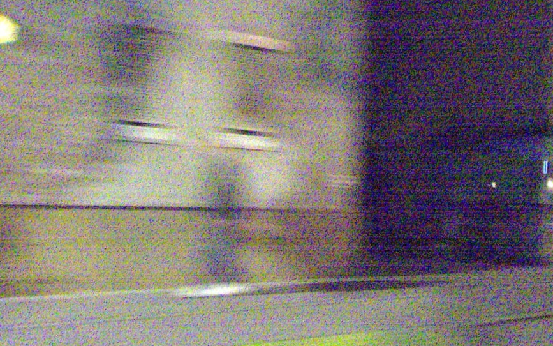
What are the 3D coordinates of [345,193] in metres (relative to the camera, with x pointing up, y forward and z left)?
(-0.30, 9.66, -1.07)

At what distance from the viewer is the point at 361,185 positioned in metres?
23.3

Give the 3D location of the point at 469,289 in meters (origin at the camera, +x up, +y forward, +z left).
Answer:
(-1.52, 8.33, -2.64)

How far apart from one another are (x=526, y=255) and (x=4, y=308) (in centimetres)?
972

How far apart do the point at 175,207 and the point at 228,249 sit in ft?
3.07

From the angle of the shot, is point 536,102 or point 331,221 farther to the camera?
point 536,102

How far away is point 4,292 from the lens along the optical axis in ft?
24.5

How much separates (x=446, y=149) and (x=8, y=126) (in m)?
14.9

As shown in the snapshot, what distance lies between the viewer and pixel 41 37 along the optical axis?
781 cm

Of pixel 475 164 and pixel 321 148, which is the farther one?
pixel 475 164

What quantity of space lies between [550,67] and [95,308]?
557 inches

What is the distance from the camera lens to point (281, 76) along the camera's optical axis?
9.22 metres

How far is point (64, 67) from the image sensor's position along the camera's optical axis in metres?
7.88

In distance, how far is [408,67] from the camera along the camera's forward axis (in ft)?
72.0

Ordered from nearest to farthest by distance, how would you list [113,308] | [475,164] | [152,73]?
[113,308] < [152,73] < [475,164]

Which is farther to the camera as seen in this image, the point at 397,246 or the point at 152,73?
the point at 397,246

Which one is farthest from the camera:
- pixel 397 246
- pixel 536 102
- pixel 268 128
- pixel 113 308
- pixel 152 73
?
pixel 536 102

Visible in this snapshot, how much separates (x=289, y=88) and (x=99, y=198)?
3.07m

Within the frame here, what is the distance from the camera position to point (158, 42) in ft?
27.8

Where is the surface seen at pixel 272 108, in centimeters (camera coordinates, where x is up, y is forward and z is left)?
(90, 916, 5)

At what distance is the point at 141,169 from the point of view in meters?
8.29

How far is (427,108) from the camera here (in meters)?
21.0

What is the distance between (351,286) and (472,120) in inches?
489
